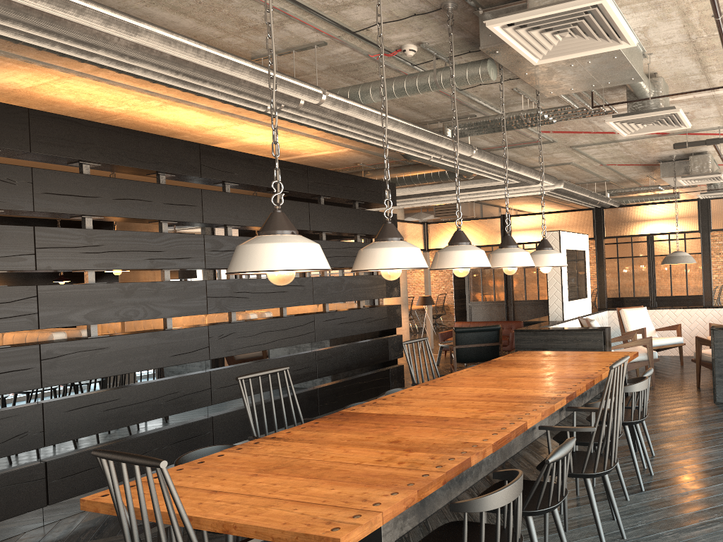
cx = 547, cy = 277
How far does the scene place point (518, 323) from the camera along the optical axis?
11154mm

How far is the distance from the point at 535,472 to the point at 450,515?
900mm

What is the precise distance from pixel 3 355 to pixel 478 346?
5.51m

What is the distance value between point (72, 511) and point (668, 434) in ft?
14.9

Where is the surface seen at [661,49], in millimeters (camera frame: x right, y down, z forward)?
(821, -1660, 4276)

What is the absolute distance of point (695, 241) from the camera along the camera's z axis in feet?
38.2

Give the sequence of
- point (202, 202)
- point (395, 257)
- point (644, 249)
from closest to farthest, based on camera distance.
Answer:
1. point (395, 257)
2. point (202, 202)
3. point (644, 249)

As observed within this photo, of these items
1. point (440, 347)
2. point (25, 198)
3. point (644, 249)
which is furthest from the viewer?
point (644, 249)

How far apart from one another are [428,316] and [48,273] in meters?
6.33

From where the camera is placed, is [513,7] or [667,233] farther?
[667,233]

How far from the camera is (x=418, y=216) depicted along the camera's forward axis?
13245 millimetres

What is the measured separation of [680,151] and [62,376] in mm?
6978

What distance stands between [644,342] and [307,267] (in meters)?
5.85

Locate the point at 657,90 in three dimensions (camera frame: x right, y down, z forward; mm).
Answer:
(886, -1509, 4758)

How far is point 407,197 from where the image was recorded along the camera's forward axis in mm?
8579

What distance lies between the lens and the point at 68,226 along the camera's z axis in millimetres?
9176

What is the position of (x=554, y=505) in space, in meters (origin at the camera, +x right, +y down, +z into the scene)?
(0.03, 1.02, 2.62)

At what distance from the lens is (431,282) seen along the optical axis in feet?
59.8

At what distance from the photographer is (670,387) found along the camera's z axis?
7373 millimetres

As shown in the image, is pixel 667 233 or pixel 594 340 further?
pixel 667 233

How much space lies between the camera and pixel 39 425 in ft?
12.5

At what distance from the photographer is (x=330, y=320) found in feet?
20.7

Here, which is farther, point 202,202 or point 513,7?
point 202,202
